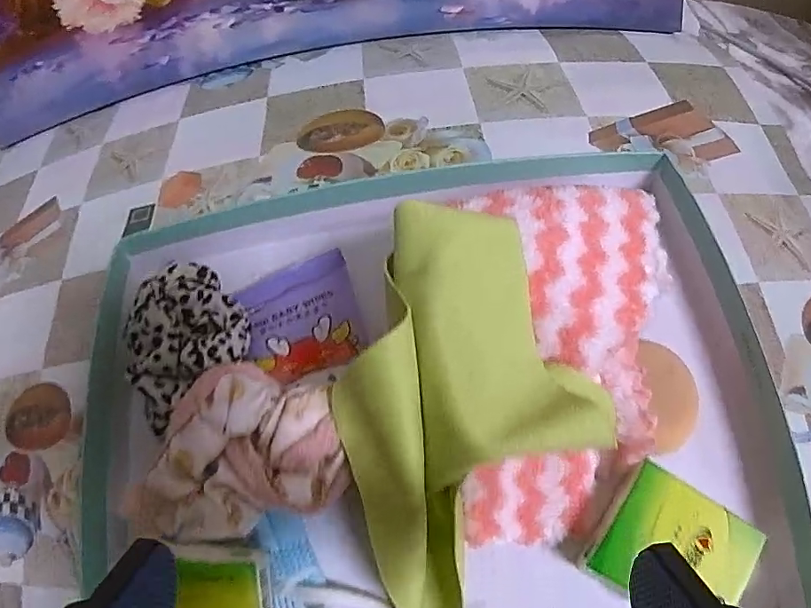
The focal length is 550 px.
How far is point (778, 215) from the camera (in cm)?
25.5
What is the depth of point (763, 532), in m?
0.19
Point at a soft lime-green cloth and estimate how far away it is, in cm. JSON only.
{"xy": [455, 393], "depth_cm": 15.5}
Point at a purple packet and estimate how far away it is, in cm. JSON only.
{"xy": [307, 325], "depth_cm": 23.4}
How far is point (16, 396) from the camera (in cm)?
26.3
